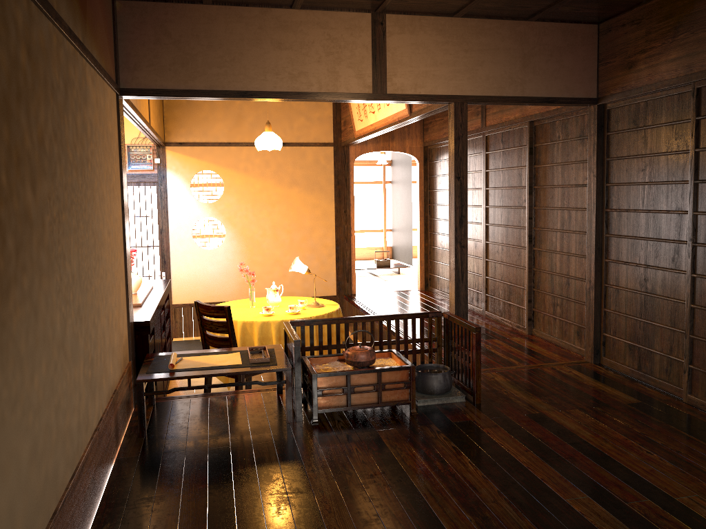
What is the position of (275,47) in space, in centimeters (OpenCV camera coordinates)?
(-52, -133, 406)

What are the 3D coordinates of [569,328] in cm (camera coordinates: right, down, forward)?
(185, 70, 522)

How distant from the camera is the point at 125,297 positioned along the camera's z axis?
3874 mm

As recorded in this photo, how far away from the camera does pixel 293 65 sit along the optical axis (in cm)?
410

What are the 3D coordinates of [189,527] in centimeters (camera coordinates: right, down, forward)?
(-67, 115, 251)

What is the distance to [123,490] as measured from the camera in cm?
284

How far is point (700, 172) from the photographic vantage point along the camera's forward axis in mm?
3707

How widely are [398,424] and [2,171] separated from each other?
2606 millimetres

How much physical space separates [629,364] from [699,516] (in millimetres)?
2059

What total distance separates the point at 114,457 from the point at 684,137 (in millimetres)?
3857

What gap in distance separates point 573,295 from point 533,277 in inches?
25.3

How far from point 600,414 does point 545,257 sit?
208 centimetres

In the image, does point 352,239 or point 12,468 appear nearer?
point 12,468

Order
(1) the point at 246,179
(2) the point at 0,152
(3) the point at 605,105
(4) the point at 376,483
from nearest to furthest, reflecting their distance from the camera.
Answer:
(2) the point at 0,152
(4) the point at 376,483
(3) the point at 605,105
(1) the point at 246,179

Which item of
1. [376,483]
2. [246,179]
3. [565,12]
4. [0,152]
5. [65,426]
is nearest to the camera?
[0,152]

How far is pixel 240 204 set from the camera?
7903 mm

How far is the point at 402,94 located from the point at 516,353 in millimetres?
2376

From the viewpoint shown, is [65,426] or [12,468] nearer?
[12,468]

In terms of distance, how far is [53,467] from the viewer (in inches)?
80.8

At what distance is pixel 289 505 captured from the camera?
2.67m

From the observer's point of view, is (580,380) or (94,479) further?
(580,380)

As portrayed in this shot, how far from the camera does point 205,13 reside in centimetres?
394

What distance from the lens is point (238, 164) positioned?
786 centimetres
